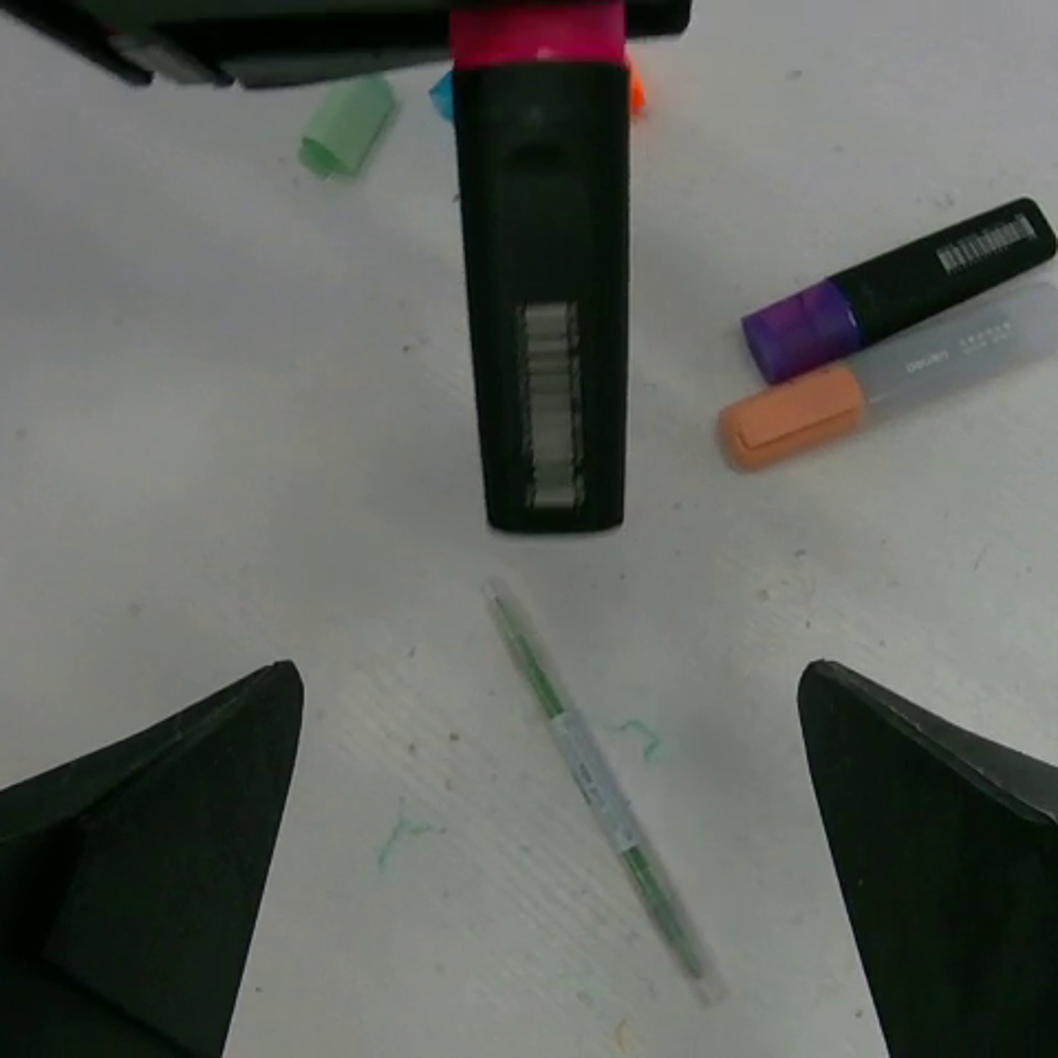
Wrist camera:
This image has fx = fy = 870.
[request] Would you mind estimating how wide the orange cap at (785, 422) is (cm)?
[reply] 2 centimeters
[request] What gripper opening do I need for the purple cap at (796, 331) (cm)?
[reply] 4 centimeters
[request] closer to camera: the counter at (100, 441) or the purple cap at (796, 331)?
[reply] the purple cap
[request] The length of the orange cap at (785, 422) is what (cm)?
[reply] 5 centimeters
